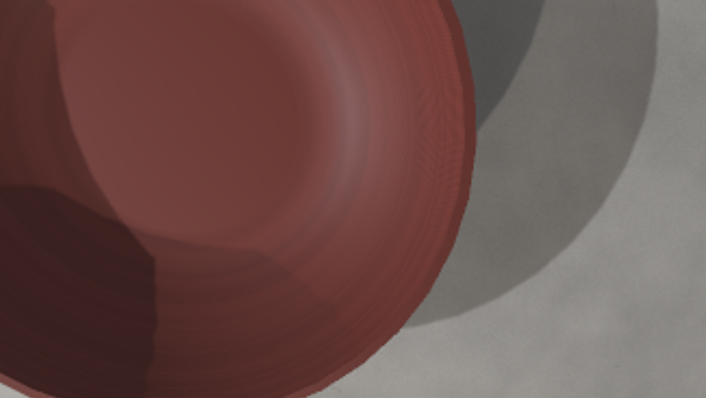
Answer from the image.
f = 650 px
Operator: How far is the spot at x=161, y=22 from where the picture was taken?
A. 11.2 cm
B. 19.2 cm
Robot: B
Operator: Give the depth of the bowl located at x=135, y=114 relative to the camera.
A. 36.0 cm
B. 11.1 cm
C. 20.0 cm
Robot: C
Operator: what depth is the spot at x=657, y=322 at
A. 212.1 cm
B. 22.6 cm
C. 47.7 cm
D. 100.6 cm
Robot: B
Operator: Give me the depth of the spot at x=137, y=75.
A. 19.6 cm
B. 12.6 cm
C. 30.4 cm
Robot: A
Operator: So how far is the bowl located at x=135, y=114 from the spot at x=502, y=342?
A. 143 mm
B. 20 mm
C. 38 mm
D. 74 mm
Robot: A
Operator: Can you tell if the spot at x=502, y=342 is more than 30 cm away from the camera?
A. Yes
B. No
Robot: B
